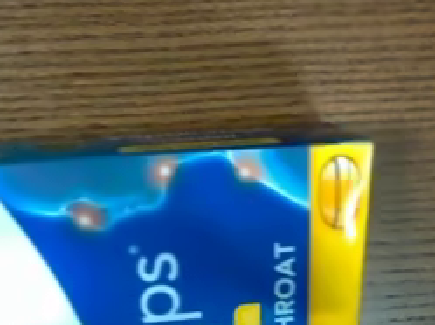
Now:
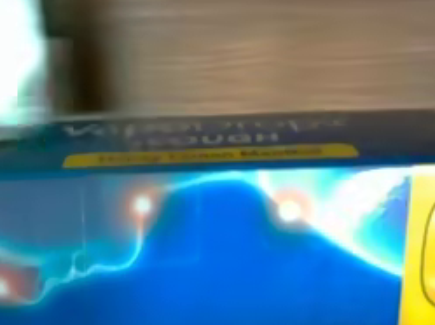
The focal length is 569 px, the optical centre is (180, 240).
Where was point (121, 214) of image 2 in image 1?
moved
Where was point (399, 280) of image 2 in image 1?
moved
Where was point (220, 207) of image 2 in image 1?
moved
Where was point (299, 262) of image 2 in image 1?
moved
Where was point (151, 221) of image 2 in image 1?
moved
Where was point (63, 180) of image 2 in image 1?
moved
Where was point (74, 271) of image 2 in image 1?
moved
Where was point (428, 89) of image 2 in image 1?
out of view
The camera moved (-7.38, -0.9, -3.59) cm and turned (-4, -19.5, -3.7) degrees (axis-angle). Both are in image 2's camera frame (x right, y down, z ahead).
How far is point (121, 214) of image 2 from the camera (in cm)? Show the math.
Same point in image 1: it moved, so can't triangulate
Estimated depth ≈ 5.9 cm
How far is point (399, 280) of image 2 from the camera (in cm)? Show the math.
Same point in image 1: it moved, so can't triangulate
Estimated depth ≈ 6.3 cm
